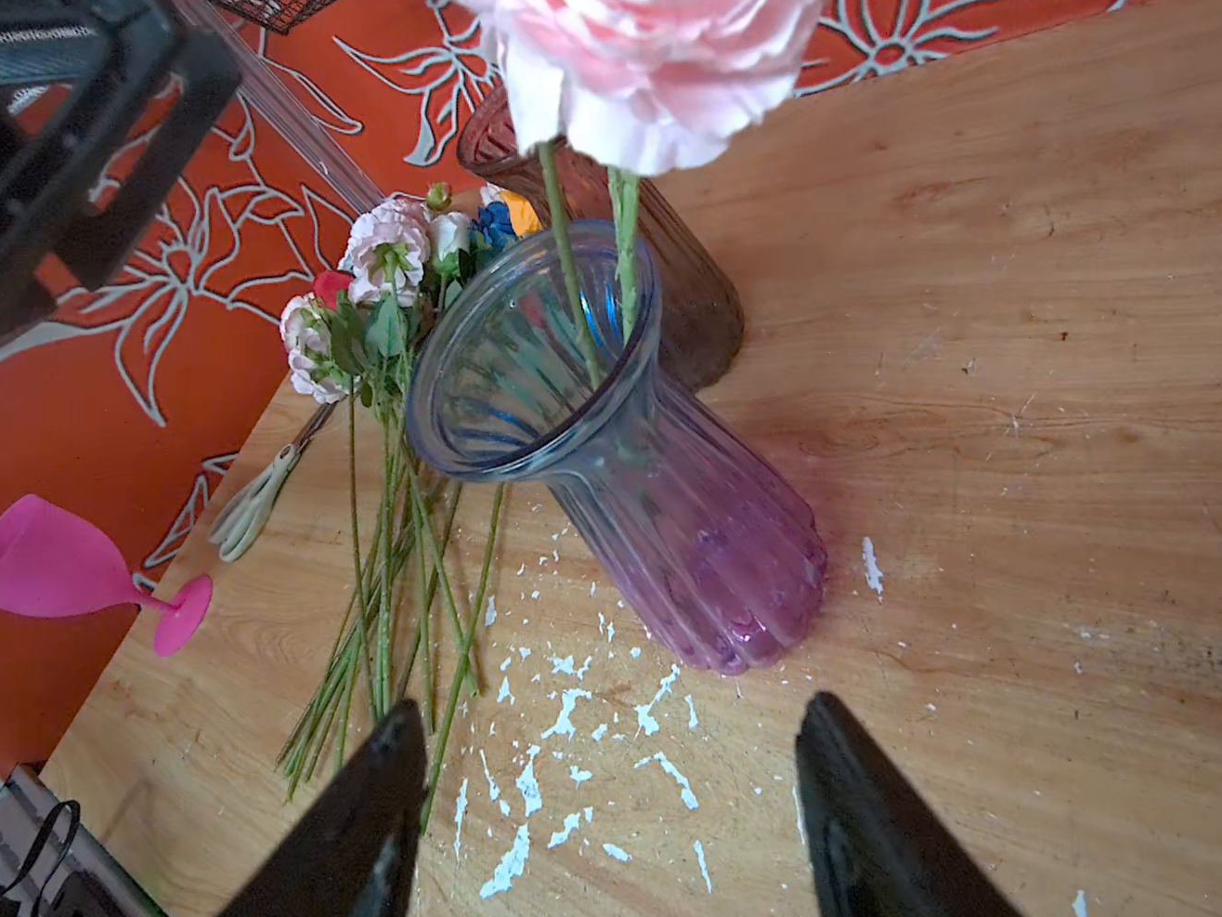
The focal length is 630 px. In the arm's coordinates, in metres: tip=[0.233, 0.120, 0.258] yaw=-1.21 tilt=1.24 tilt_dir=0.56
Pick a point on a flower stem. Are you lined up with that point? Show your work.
Flower stem: at (559, 231)
Spot straight below the gripper: (908, 866)
Gap right in the image ≈ -0.025 m
Gap up in the image ≈ 0.142 m
Image right, in the arm's axes = (cos(yaw), sin(yaw)) = (cos(-1.21), sin(-1.21)) = (0.353, -0.936)
Image up, in the arm's axes = (-sin(yaw), cos(yaw)) = (0.936, 0.353)
Move = gap right × image right + gap up × image up = -0.025 × (0.353, -0.936) + 0.142 × (0.936, 0.353) = (0.124, 0.074) m
Target = tip + move = (0.233, 0.120) + (0.124, 0.074) = (0.357, 0.194) m
Distance to move = √(0.124² + 0.074²) = 0.144 m
Lined up (within 0.02 m)? 0.144 ≥ 0.02, so no
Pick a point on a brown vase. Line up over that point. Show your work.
Brown vase: at (702, 308)
Spot straight below the gripper: (908, 866)
Gap right in the image ≈ -0.037 m
Gap up in the image ≈ 0.281 m
Image right, in the arm's axes = (cos(yaw), sin(yaw)) = (cos(-1.21), sin(-1.21)) = (0.353, -0.936)
Image up, in the arm's axes = (-sin(yaw), cos(yaw)) = (0.936, 0.353)
Move = gap right × image right + gap up × image up = -0.037 × (0.353, -0.936) + 0.281 × (0.936, 0.353) = (0.250, 0.134) m
Target = tip + move = (0.233, 0.120) + (0.250, 0.134) = (0.483, 0.254) m
Distance to move = √(0.250² + 0.134²) = 0.284 m
Lined up to begin with (within 0.02 m)? 0.284 ≥ 0.02, so no
